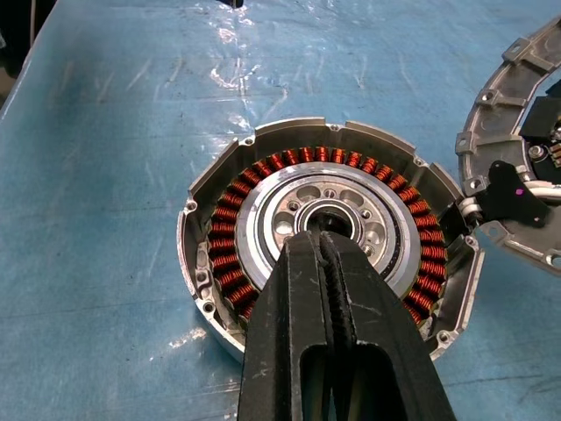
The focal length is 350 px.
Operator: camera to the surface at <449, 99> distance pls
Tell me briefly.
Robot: 21.1 centimeters, roughly.
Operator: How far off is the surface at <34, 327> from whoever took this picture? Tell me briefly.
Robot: About 11.4 centimeters.
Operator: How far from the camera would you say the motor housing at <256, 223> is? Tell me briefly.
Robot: Around 11.5 centimeters.
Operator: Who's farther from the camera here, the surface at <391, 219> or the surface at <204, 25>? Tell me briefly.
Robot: Farther: the surface at <204, 25>
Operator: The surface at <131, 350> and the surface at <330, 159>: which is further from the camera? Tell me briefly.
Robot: The surface at <330, 159> is the farther one.
